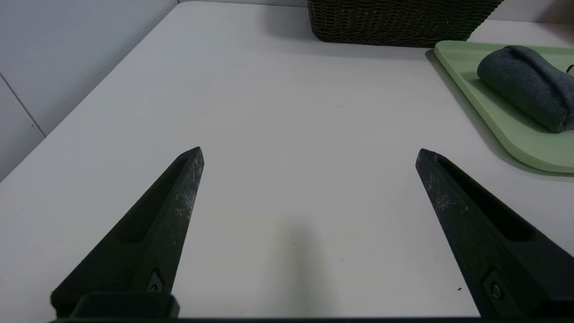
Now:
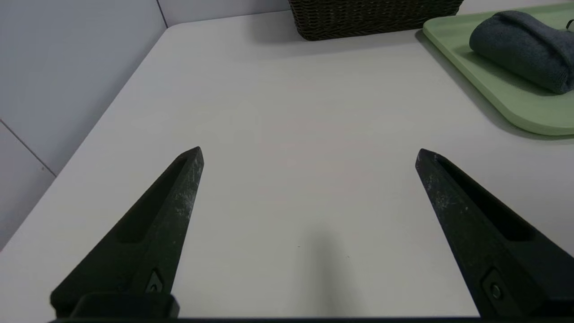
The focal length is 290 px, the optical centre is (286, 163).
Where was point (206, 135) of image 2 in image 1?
[209, 118]
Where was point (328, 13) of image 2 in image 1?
[346, 17]
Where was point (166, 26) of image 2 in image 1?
[177, 1]
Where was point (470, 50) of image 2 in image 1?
[477, 77]
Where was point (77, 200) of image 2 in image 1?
[66, 164]
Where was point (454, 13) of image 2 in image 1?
[465, 39]
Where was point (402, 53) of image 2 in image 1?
[412, 69]
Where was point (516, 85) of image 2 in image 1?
[517, 118]
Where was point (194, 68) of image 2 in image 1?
[203, 49]
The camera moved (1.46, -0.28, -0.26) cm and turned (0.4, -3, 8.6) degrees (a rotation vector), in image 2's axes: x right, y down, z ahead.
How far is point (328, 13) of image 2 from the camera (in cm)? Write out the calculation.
In image 1: (346, 17)
Lens distortion: small
With the camera's turn undone = (346, 17) rotated by (-0.4, 3, -8.6) degrees = (339, 10)
Parallax in x = 339 - 328 = 11 px
Pixels from centre = 339 - 286 = 53 px
Depth = (focal length * move right - pixels from centre * move ahead) / parallax = (290 * 1.46 - 53 * (-0.26)) / 11 = (423.4 - (-13.78)) / 11 = 437.18 / 11 = 39.7 cm
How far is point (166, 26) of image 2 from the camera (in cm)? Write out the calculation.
In image 1: (177, 1)
Lens distortion: small
With the camera's turn undone = (177, 1) rotated by (-0.4, 3, -8.6) degrees = (172, 23)
Parallax in x = 172 - 166 = 6 px, too small to triangulate
Estimated depth ~ 57.1 cm
